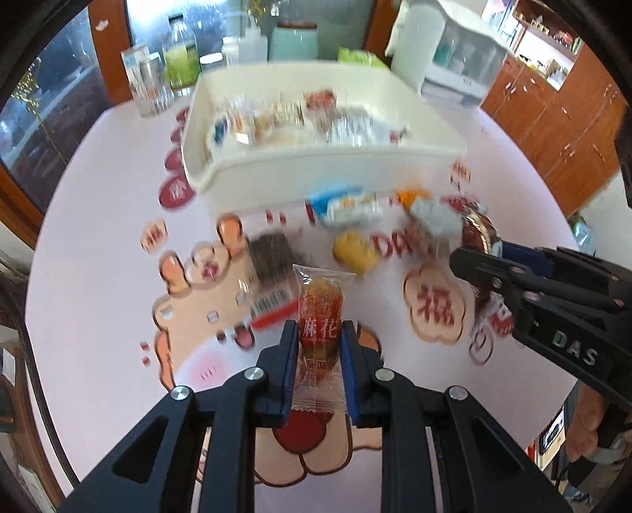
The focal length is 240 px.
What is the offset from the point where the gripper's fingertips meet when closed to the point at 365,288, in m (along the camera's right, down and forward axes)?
(0.050, -0.014, 0.103)

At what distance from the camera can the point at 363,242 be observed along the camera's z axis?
232 millimetres

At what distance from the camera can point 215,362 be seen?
7.43 inches

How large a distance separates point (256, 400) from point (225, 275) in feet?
0.571

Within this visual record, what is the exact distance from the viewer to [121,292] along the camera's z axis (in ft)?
0.651

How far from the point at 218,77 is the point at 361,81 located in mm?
242

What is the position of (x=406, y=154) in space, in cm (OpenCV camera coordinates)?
(9.3, -11.4, 21.4)

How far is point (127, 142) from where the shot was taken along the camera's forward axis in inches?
11.56

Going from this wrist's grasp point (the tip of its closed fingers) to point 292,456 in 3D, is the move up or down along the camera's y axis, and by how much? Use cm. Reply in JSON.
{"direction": "down", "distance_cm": 12.8}

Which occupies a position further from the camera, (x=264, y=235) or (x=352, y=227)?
(x=352, y=227)

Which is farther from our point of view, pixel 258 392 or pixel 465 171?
pixel 465 171

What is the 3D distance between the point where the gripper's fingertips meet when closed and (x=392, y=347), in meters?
0.117

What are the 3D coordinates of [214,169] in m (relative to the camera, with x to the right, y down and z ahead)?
(-0.081, -0.079, 0.174)

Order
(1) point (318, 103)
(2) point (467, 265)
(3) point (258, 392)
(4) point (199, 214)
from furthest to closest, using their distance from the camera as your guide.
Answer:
(1) point (318, 103), (4) point (199, 214), (2) point (467, 265), (3) point (258, 392)

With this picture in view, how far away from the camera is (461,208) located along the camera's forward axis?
0.993 ft

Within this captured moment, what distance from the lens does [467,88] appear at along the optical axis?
380mm

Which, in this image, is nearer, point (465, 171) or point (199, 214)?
point (199, 214)

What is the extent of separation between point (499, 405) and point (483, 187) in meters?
0.348

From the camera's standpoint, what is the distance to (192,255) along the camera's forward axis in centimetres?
22.6

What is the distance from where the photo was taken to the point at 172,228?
236 millimetres

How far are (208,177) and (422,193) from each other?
25.7cm

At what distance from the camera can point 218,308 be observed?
0.208 meters

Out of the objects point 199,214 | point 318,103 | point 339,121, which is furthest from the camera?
point 318,103

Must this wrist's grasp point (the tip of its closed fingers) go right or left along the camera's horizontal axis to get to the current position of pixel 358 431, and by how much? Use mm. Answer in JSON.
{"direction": "right", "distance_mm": 40}

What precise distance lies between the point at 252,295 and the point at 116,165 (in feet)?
1.081

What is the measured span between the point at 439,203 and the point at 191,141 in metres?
0.266

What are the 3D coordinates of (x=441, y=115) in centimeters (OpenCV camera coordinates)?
(29.8, -35.7, 43.1)
